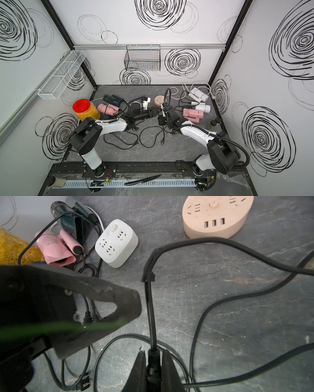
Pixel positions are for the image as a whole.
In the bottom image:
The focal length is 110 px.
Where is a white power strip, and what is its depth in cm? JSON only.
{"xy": [117, 243], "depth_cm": 25.7}
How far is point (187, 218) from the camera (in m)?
0.202
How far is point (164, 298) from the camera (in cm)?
21.4
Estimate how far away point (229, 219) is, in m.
0.173
